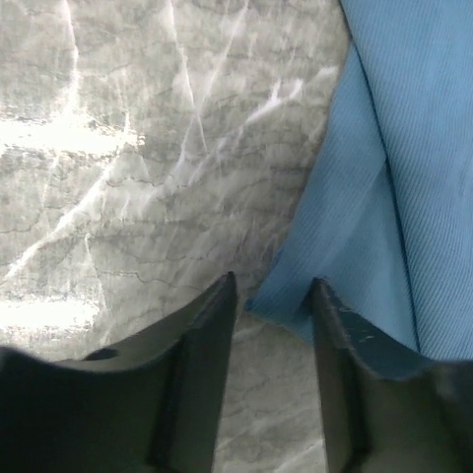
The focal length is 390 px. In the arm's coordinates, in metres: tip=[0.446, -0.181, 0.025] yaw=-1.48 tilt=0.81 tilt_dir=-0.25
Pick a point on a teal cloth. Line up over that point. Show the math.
Teal cloth: pixel (450, 217)
Spot straight below the gripper: (273, 284)
Error right in the image ~ 0.074 m
Error up in the image ~ 0.025 m
Image right, in the arm's axes = (cos(yaw), sin(yaw)) = (cos(-1.48), sin(-1.48)) = (0.091, -0.996)
Image up, in the arm's axes = (-sin(yaw), cos(yaw)) = (0.996, 0.091)
Move = error right * image right + error up * image up = 0.074 * (0.091, -0.996) + 0.025 * (0.996, 0.091) = (0.032, -0.071) m
Goal = tip + move = (0.446, -0.181) + (0.032, -0.071) = (0.478, -0.252) m
Length of the move = sqrt(0.032**2 + (-0.071)**2) = 0.078 m
Lined up already (within 0.02 m)? 0.078 >= 0.02, so no
